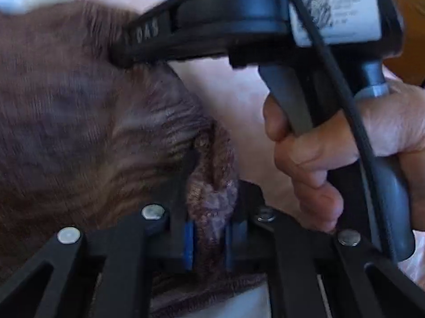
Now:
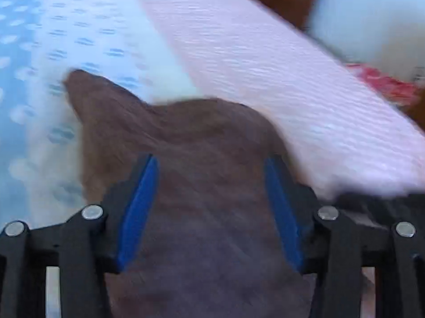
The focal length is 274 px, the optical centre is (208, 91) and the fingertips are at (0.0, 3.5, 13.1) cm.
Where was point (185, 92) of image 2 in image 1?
[58, 0]
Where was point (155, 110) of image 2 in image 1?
[12, 17]
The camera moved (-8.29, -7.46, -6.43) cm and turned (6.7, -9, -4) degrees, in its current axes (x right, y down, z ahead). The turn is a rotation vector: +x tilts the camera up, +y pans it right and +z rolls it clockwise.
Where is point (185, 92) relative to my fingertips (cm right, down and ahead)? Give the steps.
Same point in image 1: (58, 0)
Lens distortion: too large to triangulate
Estimated depth ~ 36.3 cm
Right of the camera = (x - centre x) * depth / focal length = (185 - 208) * 36.3 / 274 = -3.0 cm
Down from the camera = (y - centre y) * depth / focal length = (92 - 91) * 36.3 / 274 = 0.1 cm
Offset = (right, down, depth) - fingertips = (-3.0, 0.1, 36.3) - (0.0, 3.5, 13.1) = (-3.0, -3.4, 23.2) cm
Between the fingers? no
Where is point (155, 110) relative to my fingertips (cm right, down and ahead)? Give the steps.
Same point in image 1: (12, 17)
Lens distortion: too large to triangulate
Estimated depth ~ 27.1 cm
Right of the camera = (x - centre x) * depth / focal length = (155 - 208) * 27.1 / 274 = -5.2 cm
Down from the camera = (y - centre y) * depth / focal length = (110 - 91) * 27.1 / 274 = 1.9 cm
Offset = (right, down, depth) - fingertips = (-5.2, 1.9, 27.1) - (0.0, 3.5, 13.1) = (-5.2, -1.6, 14.0) cm
Between the fingers? no
